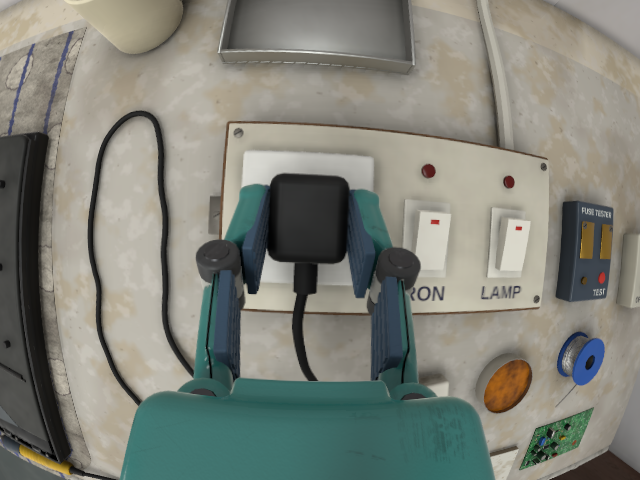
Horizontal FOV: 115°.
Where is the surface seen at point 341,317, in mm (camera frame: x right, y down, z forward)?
(17, 62, 251)

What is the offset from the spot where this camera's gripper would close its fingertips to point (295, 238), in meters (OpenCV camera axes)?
(-0.005, 0.005, -0.001)

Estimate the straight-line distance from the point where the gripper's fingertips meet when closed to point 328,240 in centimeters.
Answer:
1.0

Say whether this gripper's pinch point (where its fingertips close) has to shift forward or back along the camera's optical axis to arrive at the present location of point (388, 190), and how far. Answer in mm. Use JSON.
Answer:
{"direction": "forward", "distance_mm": 71}

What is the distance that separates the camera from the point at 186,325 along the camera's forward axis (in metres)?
0.244

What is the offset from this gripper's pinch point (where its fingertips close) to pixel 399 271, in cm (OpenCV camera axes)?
(3.1, 1.6, -3.6)

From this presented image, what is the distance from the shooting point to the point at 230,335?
0.080 meters

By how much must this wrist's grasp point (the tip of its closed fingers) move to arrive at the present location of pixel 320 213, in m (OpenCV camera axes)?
(0.005, -0.006, -0.001)

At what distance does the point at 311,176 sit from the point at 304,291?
0.051m

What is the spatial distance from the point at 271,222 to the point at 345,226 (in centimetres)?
3.2

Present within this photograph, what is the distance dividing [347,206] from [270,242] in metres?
0.037

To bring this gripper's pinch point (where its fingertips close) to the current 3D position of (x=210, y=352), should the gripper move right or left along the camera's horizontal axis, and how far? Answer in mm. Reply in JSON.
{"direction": "left", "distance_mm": 23}

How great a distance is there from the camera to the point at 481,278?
0.705 feet

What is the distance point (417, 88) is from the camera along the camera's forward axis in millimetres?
244

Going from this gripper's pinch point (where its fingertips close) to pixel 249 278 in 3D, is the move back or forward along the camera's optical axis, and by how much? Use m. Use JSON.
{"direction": "back", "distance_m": 0.022}

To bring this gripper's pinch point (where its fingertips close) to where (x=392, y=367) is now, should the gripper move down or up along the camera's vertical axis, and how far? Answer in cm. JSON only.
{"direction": "down", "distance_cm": 4.0}

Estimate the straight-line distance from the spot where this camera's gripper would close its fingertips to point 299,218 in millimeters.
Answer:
5

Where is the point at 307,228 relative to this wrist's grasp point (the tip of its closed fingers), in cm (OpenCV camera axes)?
(0.0, 0.1, -0.1)

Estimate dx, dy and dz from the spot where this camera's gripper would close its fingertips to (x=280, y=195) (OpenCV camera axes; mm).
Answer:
(-12, -14, -2)

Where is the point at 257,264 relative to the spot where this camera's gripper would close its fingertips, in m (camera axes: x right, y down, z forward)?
(-0.018, 0.014, -0.023)
